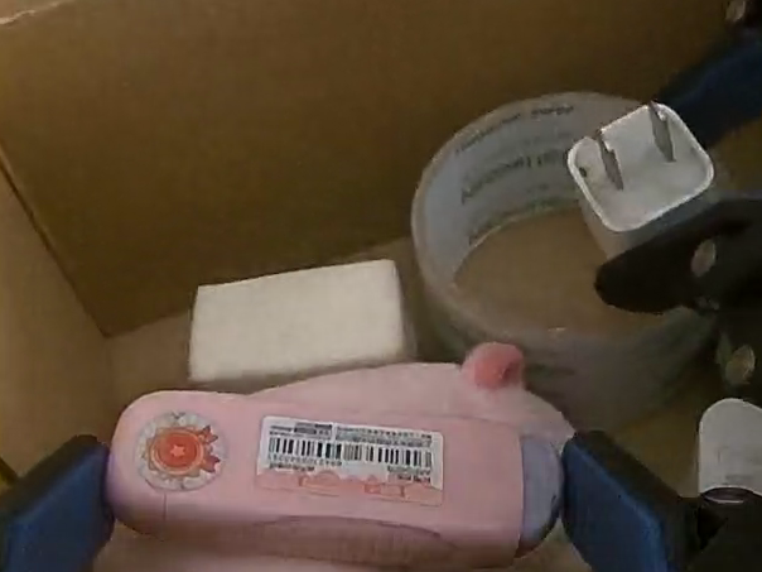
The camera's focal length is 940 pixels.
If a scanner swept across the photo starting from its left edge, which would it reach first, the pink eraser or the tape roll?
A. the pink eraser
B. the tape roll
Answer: A.
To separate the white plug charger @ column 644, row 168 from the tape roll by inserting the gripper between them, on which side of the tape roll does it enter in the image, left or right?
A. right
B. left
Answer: A.
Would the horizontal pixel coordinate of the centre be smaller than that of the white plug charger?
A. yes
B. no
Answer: A.
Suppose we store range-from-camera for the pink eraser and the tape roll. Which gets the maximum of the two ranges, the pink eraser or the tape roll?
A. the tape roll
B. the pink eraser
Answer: A.
